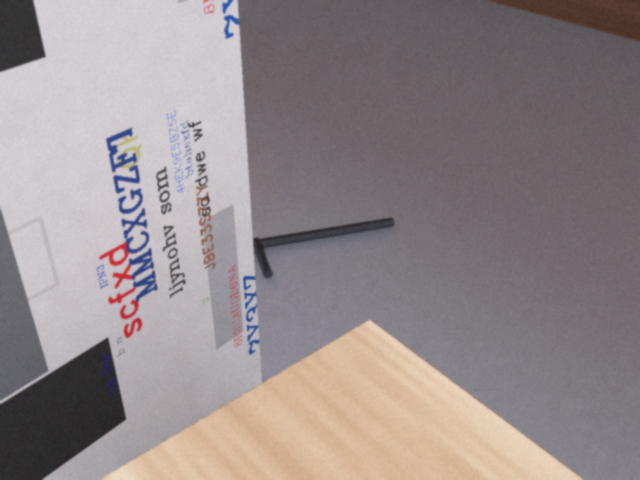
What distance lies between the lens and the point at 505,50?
1.298ft

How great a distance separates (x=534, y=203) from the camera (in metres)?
0.278

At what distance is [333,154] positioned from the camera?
30.7cm

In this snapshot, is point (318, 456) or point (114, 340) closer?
point (318, 456)

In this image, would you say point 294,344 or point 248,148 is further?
point 248,148

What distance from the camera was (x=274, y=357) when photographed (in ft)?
0.702

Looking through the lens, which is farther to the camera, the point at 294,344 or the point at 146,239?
the point at 294,344

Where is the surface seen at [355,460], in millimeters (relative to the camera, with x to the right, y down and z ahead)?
(5, 34, 116)

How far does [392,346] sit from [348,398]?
15 millimetres

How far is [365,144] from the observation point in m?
0.314

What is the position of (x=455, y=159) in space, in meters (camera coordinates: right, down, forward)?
(0.054, -0.032, 0.304)

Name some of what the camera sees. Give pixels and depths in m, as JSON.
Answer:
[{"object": "hex key", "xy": [312, 236], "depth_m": 0.258}]

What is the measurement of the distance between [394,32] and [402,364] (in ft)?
1.034

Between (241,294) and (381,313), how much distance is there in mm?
72

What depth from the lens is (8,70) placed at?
0.105 metres

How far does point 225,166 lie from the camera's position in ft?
0.482

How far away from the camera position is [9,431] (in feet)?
0.432
